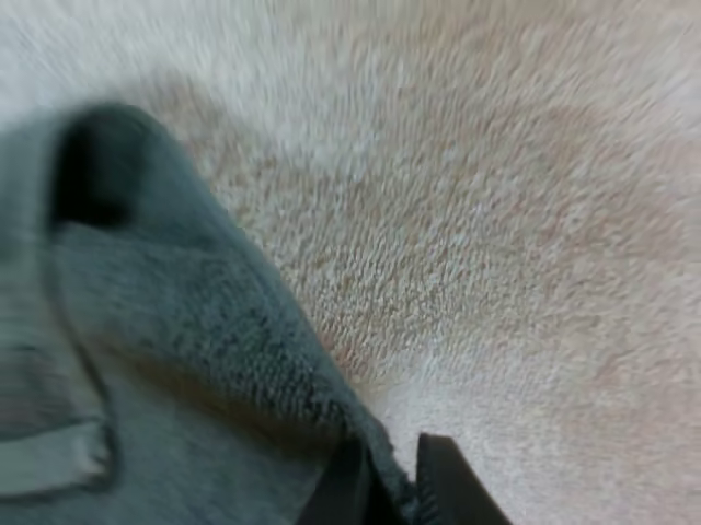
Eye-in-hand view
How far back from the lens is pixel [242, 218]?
246 mm
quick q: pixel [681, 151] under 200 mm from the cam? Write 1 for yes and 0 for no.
0
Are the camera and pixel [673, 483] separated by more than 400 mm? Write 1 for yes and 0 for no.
0
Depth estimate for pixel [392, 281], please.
250 mm
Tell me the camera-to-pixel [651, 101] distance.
250 mm
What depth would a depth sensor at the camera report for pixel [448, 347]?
250 mm
